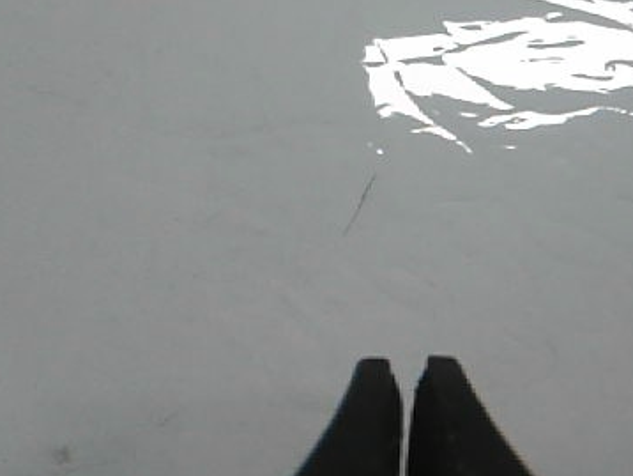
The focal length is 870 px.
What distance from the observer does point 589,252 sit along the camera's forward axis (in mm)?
207

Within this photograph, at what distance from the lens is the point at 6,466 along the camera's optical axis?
0.668 feet

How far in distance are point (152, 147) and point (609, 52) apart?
4.81 inches

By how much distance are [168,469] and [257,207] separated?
0.207 ft

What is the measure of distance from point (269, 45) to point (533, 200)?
0.268 feet

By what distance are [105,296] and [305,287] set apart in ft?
0.154

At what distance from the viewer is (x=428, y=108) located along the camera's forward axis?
0.734 ft

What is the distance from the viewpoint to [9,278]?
8.59 inches

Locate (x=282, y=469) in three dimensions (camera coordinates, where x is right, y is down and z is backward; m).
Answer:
(-0.007, 0.050, -0.197)

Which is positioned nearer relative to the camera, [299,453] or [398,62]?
[299,453]

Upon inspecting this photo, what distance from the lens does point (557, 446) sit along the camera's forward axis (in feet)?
0.626

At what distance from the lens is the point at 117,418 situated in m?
0.204

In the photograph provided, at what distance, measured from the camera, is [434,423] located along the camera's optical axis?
0.096 m

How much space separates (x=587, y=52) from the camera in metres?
0.225

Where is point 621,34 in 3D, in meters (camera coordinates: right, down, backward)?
(0.082, -0.055, -0.225)

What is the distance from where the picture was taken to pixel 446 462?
0.285ft

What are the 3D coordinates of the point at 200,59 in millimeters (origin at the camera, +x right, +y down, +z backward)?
(-31, -48, -234)

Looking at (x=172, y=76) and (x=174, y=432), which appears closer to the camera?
(x=174, y=432)

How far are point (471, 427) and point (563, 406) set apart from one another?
0.357ft

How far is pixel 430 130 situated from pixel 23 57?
0.359 ft
